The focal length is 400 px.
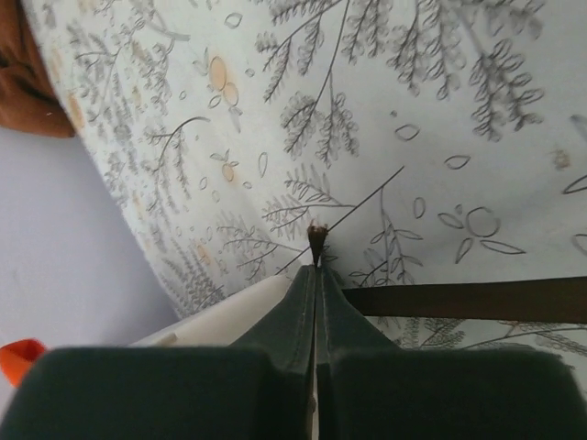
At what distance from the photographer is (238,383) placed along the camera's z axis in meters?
0.032

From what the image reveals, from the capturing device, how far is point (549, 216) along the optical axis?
7.9 centimetres

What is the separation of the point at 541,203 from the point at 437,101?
0.106 feet

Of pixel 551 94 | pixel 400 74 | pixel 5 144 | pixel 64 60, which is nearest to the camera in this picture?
pixel 551 94

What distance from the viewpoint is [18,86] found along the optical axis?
0.356m

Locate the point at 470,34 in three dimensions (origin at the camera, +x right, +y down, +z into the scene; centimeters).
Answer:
(3.7, -3.8, 7.8)

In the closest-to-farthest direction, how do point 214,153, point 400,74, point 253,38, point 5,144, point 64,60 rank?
point 400,74
point 253,38
point 214,153
point 64,60
point 5,144

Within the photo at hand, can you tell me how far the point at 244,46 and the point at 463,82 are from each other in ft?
0.266

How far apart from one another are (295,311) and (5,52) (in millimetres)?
376

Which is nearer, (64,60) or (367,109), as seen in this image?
(367,109)

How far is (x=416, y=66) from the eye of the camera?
90mm

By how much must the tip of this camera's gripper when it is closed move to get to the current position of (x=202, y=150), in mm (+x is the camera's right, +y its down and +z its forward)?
(-53, -53, 41)

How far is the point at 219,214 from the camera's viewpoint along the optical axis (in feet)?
0.661

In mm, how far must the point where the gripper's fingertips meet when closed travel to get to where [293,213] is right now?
25

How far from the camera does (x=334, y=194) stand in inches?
5.10

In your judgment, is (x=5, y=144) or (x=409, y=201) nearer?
(x=409, y=201)

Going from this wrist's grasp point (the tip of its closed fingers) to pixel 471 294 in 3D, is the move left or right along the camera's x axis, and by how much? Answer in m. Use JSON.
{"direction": "right", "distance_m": 0.038}

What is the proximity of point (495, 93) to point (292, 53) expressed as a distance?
64 millimetres

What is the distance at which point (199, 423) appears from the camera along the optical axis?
30mm

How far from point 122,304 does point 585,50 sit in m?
0.387

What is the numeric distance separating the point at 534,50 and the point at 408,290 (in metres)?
0.073

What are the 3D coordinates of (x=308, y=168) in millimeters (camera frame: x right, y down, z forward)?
(5, -18, 134)

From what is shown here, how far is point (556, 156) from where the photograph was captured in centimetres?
7.4

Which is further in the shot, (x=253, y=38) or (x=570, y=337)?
(x=253, y=38)

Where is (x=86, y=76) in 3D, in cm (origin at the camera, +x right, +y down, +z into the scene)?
(-14.1, -9.8, 28.0)

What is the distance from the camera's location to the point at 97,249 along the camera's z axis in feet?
1.257

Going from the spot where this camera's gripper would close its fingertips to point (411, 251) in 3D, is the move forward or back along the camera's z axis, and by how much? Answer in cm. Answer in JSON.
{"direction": "back", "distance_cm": 3.6}
